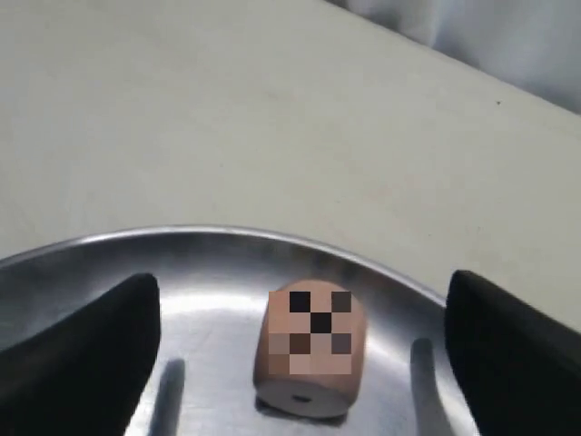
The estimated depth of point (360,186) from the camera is twenty centimetres.
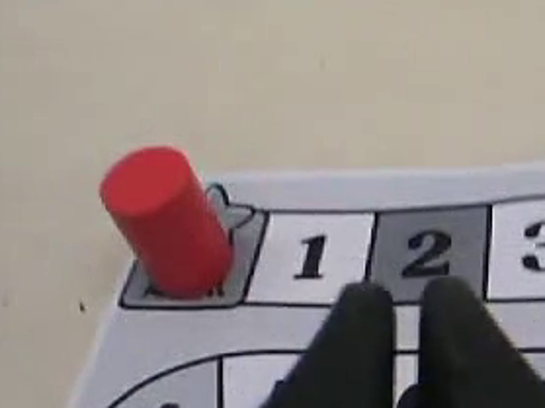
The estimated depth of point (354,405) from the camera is nine centimetres.
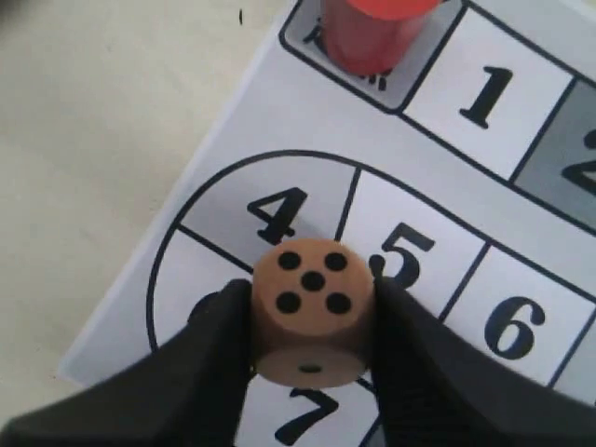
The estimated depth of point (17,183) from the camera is seventeen centimetres.
